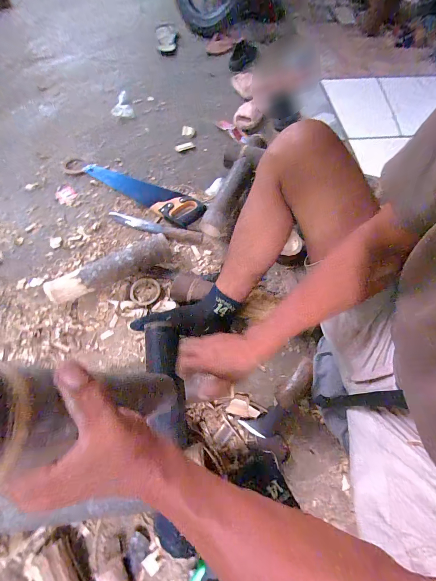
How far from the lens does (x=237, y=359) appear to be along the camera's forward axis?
58.9 cm

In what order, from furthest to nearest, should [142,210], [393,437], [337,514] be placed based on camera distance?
[142,210], [337,514], [393,437]

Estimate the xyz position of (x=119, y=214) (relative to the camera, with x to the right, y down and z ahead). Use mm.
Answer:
(-306, -236, 806)

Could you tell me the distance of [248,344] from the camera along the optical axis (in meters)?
0.589

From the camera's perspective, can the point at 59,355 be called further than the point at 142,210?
No

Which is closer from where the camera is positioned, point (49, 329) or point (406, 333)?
point (406, 333)

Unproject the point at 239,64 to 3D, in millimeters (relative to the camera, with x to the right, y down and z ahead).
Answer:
(78, -853, 980)

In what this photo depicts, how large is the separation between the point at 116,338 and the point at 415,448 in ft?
1.927

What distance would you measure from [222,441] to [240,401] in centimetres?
8.3

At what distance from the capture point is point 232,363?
23.14 inches

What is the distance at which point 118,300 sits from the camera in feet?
2.232

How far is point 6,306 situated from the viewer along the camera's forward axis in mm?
674

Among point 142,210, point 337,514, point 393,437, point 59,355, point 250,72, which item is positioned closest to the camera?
point 393,437

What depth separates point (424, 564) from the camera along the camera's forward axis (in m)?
0.256

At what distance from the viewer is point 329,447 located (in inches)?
21.71

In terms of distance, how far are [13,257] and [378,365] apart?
0.907m

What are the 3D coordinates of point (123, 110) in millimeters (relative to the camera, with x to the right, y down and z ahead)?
(-375, -711, 1021)

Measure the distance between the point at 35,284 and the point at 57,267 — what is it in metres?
0.072

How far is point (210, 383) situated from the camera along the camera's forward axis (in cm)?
57.8

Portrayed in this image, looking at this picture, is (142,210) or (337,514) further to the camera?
(142,210)

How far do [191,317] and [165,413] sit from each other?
7.94 inches

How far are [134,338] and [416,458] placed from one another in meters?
0.549

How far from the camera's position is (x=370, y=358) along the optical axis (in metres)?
0.400
